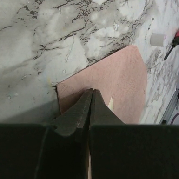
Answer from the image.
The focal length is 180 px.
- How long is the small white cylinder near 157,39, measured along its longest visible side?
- About 2.6 cm.
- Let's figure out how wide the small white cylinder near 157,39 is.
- About 1.9 cm.
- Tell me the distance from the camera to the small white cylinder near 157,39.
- About 28.2 cm.
